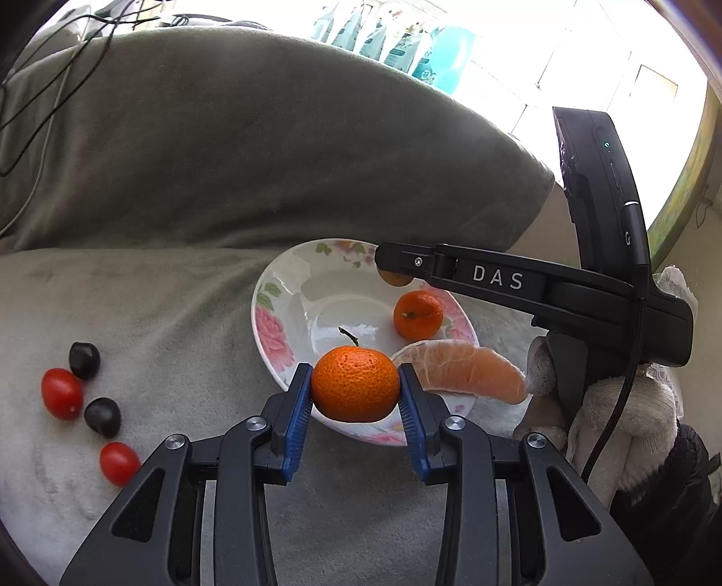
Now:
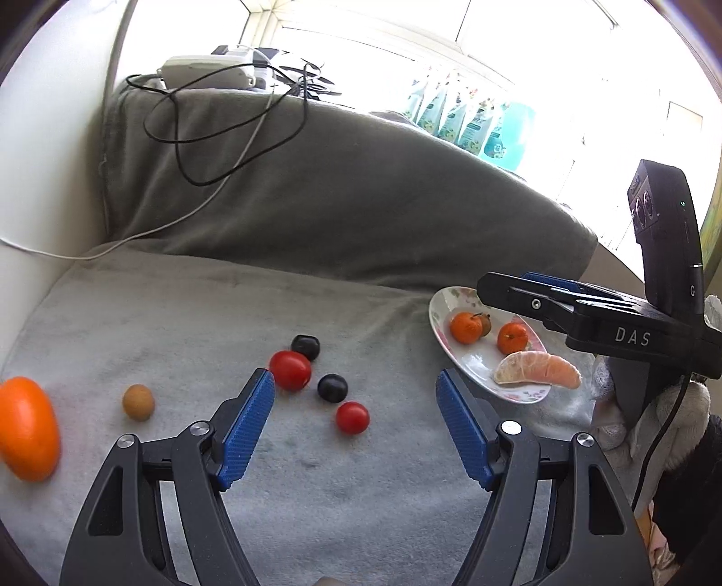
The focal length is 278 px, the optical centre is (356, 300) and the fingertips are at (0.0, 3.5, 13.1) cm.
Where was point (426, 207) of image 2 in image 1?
[274, 130]
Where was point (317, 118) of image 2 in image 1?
[118, 50]
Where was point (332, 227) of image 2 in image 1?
[152, 181]
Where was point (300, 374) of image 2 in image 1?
[64, 401]
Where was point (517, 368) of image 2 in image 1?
[417, 369]
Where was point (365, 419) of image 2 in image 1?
[129, 468]
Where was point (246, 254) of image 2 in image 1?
[78, 233]
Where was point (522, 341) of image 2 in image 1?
[432, 322]
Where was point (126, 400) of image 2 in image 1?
out of view
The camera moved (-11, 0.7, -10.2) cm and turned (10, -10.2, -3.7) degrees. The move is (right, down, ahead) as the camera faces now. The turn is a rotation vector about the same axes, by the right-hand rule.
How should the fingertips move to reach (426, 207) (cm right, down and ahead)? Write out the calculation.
Same point in image 1: (274, 130)
Lens distortion: too large to triangulate
Depth: about 32.6 cm
Right of the camera: about 8.8 cm
Down from the camera: about -11.6 cm
From the fingertips = (right, down, depth) - fingertips = (8.8, -11.6, 32.6) - (0.0, 3.5, 13.1) = (8.8, -15.1, 19.5) cm
Between the fingers? no
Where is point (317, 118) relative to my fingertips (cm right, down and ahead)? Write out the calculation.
Same point in image 1: (118, 50)
Lens distortion: too large to triangulate
Depth: about 24.4 cm
Right of the camera: about -4.1 cm
Down from the camera: about -19.0 cm
From the fingertips = (right, down, depth) - fingertips = (-4.1, -19.0, 24.4) - (0.0, 3.5, 13.1) = (-4.1, -22.5, 11.3) cm
Between the fingers? no
